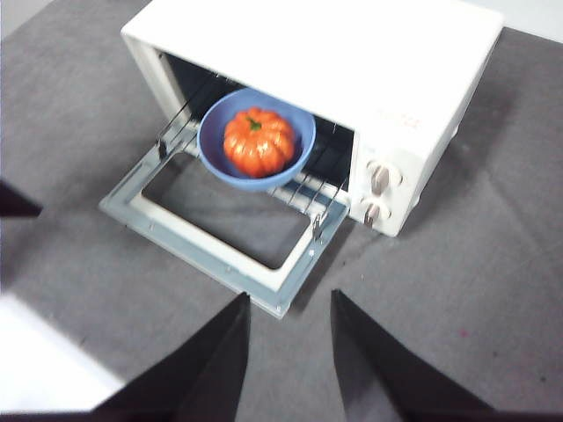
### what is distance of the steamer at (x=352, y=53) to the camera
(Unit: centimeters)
39.5

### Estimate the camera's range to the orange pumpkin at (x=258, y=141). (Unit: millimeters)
437

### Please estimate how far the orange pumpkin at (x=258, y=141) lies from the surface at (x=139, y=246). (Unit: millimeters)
235

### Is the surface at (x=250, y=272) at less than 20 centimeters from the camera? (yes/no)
no

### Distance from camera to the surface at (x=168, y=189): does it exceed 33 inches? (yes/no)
no

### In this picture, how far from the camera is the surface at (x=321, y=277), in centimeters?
50.2

